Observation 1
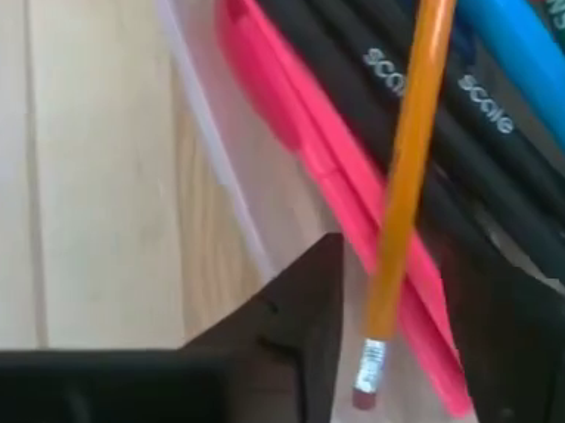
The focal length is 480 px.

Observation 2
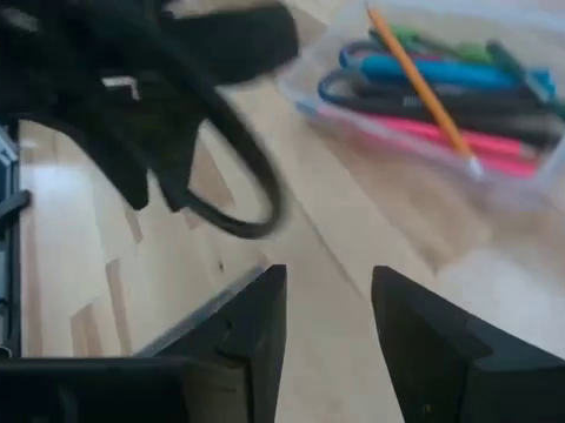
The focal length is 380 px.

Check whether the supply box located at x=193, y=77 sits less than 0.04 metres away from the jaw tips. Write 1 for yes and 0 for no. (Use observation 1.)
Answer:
0
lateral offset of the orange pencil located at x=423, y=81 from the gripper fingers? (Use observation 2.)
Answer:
Right 0.080 metres.
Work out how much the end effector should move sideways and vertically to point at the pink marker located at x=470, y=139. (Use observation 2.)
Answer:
Right 0.103 metres, up 0.015 metres.
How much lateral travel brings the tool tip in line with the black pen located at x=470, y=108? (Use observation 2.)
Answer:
Right 0.107 metres.
